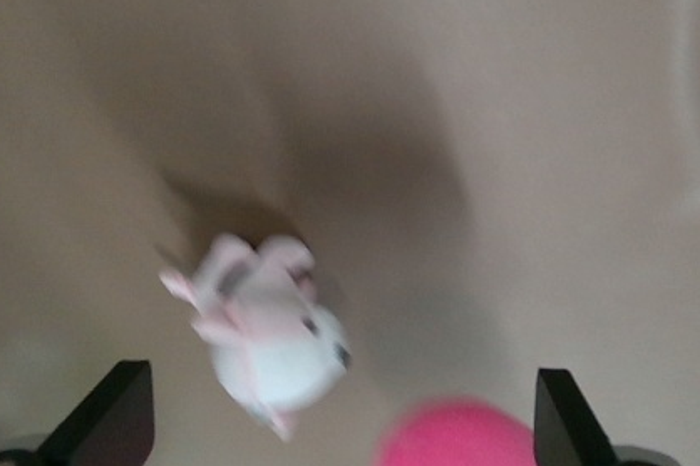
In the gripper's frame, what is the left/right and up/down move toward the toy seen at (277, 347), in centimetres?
Shift 8.2 centimeters to the left and 12.9 centimeters down.
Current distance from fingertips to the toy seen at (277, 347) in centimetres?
Around 40.5 centimeters, I'd say.
